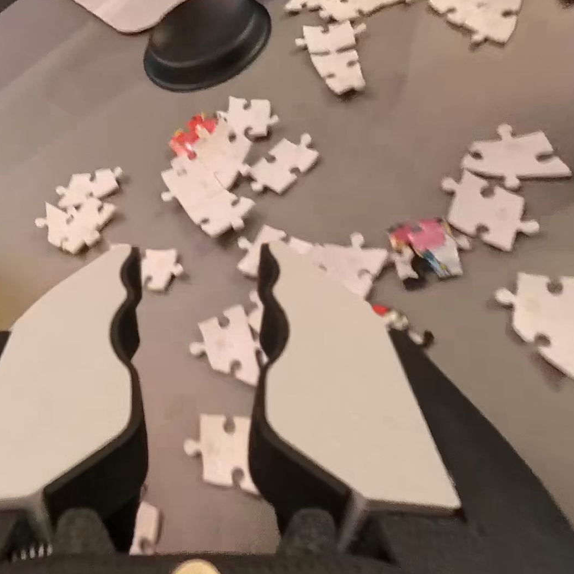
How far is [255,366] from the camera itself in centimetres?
19.7

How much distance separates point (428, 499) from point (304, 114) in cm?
23.0

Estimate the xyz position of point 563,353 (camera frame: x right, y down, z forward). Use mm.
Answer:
(97, 24, 186)

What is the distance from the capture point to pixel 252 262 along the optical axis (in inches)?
8.55

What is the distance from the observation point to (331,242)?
22.2cm

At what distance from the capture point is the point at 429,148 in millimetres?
236

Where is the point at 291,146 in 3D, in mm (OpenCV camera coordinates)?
(-1, -77, 246)

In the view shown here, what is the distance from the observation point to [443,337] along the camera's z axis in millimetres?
196

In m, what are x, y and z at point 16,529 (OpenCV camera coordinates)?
(-0.036, 0.033, 0.053)

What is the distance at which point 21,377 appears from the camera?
0.238 feet

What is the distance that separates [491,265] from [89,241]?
0.652ft

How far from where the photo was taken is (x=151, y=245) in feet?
0.770

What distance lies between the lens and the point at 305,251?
8.61 inches

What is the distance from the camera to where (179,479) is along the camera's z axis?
18.2 centimetres
